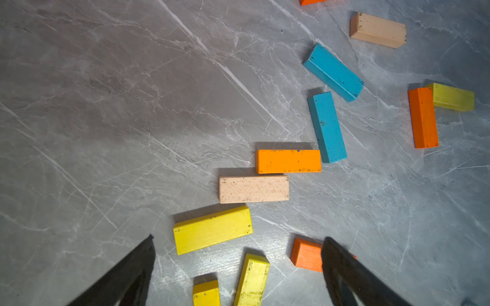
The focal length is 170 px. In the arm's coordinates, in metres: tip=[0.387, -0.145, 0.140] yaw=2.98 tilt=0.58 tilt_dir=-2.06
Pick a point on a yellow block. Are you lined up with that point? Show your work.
Yellow block: pixel (206, 231)
Going straight down, the gripper lands at: (221, 204)
Gap right in the image ≈ -0.016 m
Gap up in the image ≈ -0.027 m
Image right, in the arm's axes = (cos(yaw), sin(yaw)) = (cos(2.98), sin(2.98)) = (-0.987, 0.161)
Image up, in the arm's axes = (-sin(yaw), cos(yaw)) = (-0.161, -0.987)
Move = gap right × image right + gap up × image up = -0.016 × (-0.987, 0.161) + (-0.027) × (-0.161, -0.987) = (0.020, 0.024) m
Target = tip + move = (0.387, -0.145) + (0.020, 0.024) = (0.407, -0.121) m
Distance to move = √(0.020² + 0.024²) = 0.031 m
Lined up (within 0.02 m)? 0.031 ≥ 0.02, so no
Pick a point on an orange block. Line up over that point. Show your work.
Orange block: pixel (424, 125)
Going straight down, the gripper lands at: (221, 204)
Gap right in the image ≈ 0.314 m
Gap up in the image ≈ 0.099 m
Image right, in the arm's axes = (cos(yaw), sin(yaw)) = (cos(2.98), sin(2.98)) = (-0.987, 0.161)
Image up, in the arm's axes = (-sin(yaw), cos(yaw)) = (-0.161, -0.987)
Move = gap right × image right + gap up × image up = 0.314 × (-0.987, 0.161) + 0.099 × (-0.161, -0.987) = (-0.326, -0.047) m
Target = tip + move = (0.387, -0.145) + (-0.326, -0.047) = (0.061, -0.192) m
Distance to move = √((-0.326)² + (-0.047)²) = 0.329 m
Already lined up (within 0.02 m)? 0.329 ≥ 0.02, so no
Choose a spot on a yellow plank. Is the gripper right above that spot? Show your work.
Yellow plank: pixel (206, 291)
Going straight down, the gripper lands at: (221, 204)
Gap right in the image ≈ -0.015 m
Gap up in the image ≈ -0.090 m
Image right, in the arm's axes = (cos(yaw), sin(yaw)) = (cos(2.98), sin(2.98)) = (-0.987, 0.161)
Image up, in the arm's axes = (-sin(yaw), cos(yaw)) = (-0.161, -0.987)
Move = gap right × image right + gap up × image up = -0.015 × (-0.987, 0.161) + (-0.090) × (-0.161, -0.987) = (0.029, 0.086) m
Target = tip + move = (0.387, -0.145) + (0.029, 0.086) = (0.416, -0.059) m
Distance to move = √(0.029² + 0.086²) = 0.091 m
Lined up (within 0.02 m)? 0.091 ≥ 0.02, so no
